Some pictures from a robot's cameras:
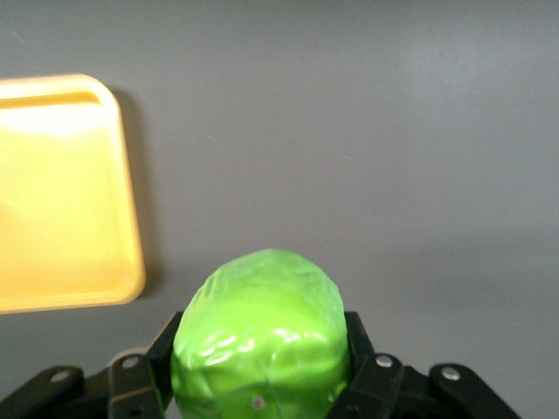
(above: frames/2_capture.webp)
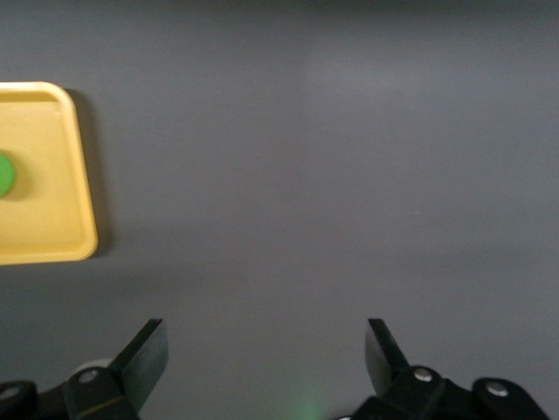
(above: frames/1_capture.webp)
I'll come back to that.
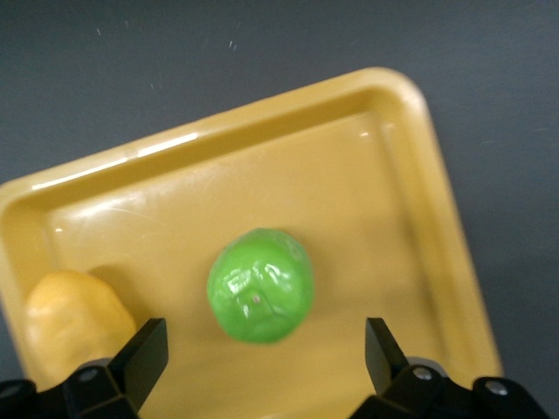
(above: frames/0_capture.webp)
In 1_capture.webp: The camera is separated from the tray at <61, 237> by 54 cm.
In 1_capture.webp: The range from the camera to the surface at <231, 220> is 56 cm.
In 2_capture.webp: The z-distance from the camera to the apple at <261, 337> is 11 cm.
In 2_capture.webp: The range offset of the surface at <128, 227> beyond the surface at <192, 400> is 29 cm.
